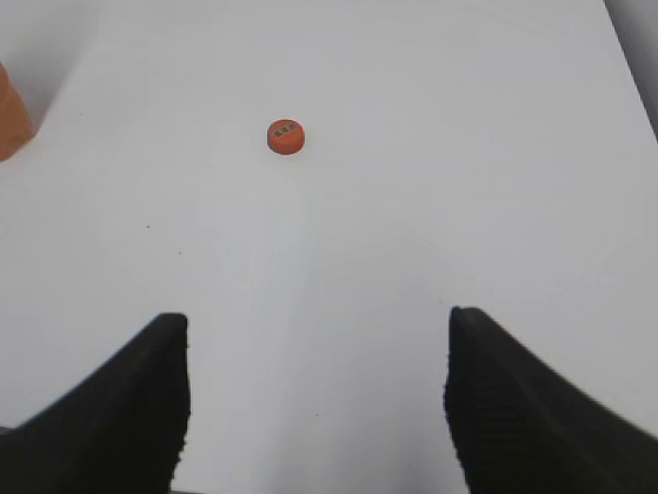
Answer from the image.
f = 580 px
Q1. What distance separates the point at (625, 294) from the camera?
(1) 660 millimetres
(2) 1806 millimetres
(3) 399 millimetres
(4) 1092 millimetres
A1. (3) 399 millimetres

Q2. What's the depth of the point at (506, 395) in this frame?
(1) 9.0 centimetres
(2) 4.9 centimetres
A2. (1) 9.0 centimetres

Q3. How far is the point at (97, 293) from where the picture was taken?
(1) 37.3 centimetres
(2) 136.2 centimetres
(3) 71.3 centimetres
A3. (1) 37.3 centimetres

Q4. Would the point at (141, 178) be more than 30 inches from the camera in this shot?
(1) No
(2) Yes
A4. (1) No

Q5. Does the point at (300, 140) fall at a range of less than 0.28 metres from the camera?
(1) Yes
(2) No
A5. (2) No

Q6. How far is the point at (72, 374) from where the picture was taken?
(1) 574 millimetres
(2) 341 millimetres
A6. (2) 341 millimetres

